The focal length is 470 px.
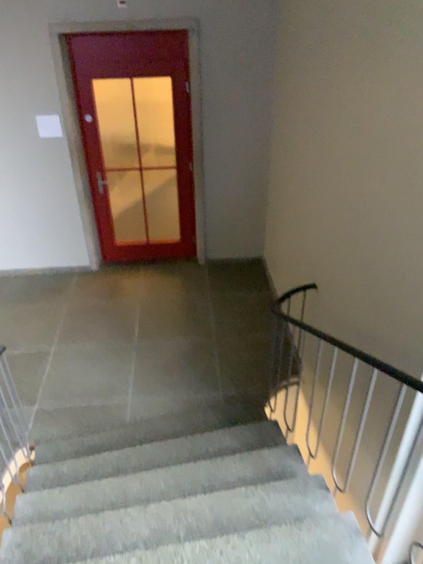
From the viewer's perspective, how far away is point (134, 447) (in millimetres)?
3098

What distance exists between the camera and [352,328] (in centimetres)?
270

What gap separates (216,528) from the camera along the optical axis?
85.4 inches

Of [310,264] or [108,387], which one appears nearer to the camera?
[310,264]

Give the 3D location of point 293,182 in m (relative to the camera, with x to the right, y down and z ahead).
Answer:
(0.68, -0.77, 3.89)

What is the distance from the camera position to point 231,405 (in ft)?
11.7

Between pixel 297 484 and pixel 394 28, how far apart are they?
7.30 ft

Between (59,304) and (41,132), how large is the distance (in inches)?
66.1

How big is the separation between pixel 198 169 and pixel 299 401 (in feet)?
8.50

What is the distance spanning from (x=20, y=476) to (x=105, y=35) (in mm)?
3594

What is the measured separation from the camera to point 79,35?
13.6ft

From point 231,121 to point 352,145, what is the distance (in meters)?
2.29

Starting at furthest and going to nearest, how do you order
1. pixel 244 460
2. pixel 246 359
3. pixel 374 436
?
1. pixel 246 359
2. pixel 244 460
3. pixel 374 436

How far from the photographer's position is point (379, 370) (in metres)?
1.95

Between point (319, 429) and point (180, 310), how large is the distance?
190 cm

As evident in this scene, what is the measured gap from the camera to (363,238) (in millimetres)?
2479

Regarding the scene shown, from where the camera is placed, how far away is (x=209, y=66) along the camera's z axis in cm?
434

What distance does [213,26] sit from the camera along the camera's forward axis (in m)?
4.16

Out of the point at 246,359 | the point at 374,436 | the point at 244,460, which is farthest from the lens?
the point at 246,359

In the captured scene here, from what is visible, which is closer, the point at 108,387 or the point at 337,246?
the point at 337,246

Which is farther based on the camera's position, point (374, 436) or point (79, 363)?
point (79, 363)

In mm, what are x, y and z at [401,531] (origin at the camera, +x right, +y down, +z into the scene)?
(697, 933, 1732)

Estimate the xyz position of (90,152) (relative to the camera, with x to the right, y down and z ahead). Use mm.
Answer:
(-1225, -1262, 4824)
